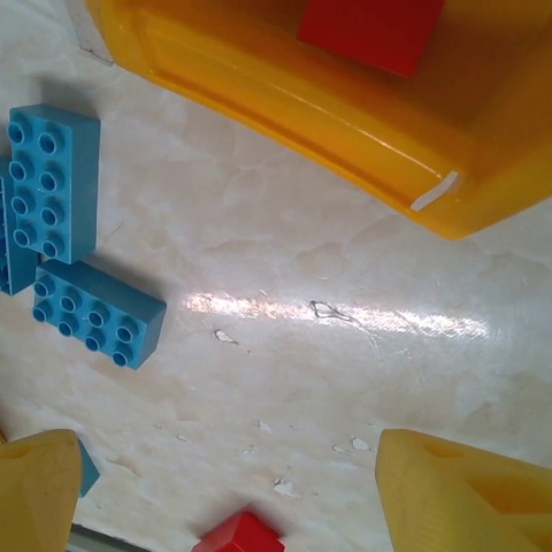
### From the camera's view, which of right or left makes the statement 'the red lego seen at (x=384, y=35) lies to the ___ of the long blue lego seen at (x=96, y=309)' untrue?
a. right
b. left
b

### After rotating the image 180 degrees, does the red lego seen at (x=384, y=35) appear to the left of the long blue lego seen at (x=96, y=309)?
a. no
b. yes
b

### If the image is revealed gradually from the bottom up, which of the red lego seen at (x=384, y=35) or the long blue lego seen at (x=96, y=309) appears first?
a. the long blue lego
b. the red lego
a

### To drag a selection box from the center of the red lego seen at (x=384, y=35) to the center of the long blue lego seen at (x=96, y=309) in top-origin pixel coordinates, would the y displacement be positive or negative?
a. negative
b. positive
b

